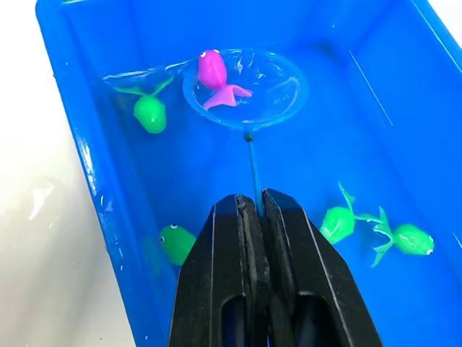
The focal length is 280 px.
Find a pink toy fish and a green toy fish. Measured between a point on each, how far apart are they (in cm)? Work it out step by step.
Pink toy fish: pixel (212, 75), depth ≈ 16.8 cm
Green toy fish: pixel (149, 108), depth ≈ 17.4 cm
Offset in the image plane ≈ 4.3 cm
Depth offset = 17.4 - 16.8 = 0.6 cm
Distance = √(offset in the image plane² + depth offset²) = √(4.3² + 0.6²) = 4.3 cm
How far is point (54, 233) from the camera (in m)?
0.17
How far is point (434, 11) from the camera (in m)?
0.17
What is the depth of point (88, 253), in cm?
16.9
